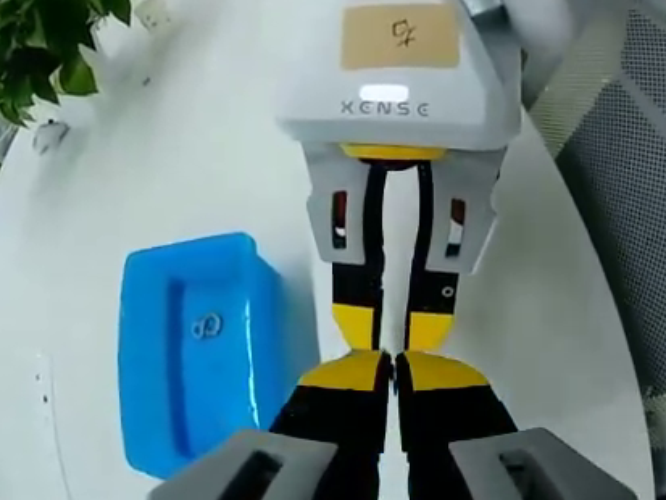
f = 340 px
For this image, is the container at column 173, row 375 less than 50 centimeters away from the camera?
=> yes
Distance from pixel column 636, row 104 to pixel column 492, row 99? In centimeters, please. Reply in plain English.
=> About 25.8 centimeters, straight-line.
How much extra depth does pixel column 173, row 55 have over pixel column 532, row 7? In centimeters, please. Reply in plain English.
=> Close to 40.9 centimeters.
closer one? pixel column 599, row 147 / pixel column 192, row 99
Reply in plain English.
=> Pixel column 599, row 147, I think.
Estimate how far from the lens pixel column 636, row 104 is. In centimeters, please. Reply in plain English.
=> About 17.7 centimeters.
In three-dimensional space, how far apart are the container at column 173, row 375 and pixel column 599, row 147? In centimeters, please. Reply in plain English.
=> Close to 43.6 centimeters.
